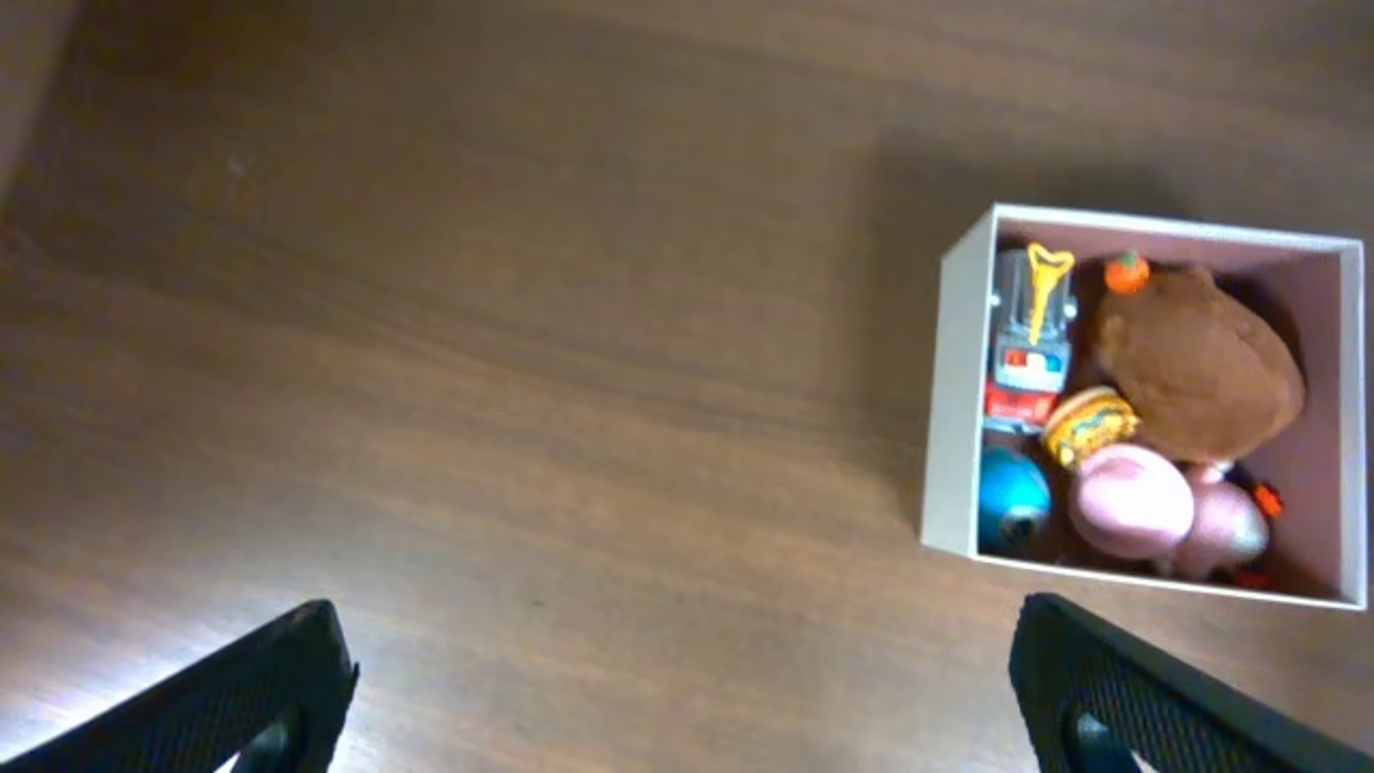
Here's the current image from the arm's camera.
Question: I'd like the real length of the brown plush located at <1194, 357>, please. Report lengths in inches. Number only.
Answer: 4.3

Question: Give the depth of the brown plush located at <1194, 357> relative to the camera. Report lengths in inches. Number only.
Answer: 14.7

